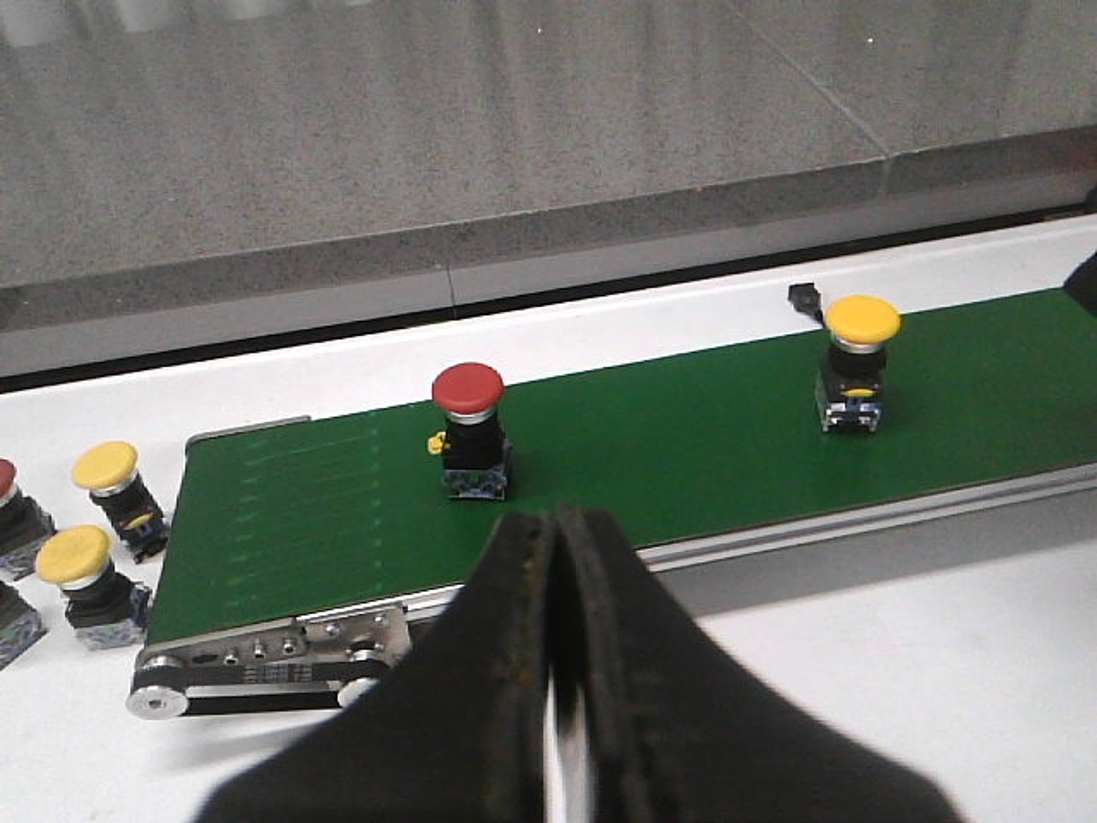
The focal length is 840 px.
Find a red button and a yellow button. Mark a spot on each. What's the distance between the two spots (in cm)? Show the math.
Red button: pixel (470, 386), depth ≈ 43.1 cm
Yellow button: pixel (105, 463), depth ≈ 51.5 cm
Offset in the image plane ≈ 23.4 cm
Depth offset = 51.5 − 43.1 = 8.4 cm
Total distance = √(offset in the image plane² + depth offset²) = √(23.4² + 8.4²) = 24.9 cm
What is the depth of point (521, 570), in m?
0.10
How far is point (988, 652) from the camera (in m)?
0.45
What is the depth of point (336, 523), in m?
0.47
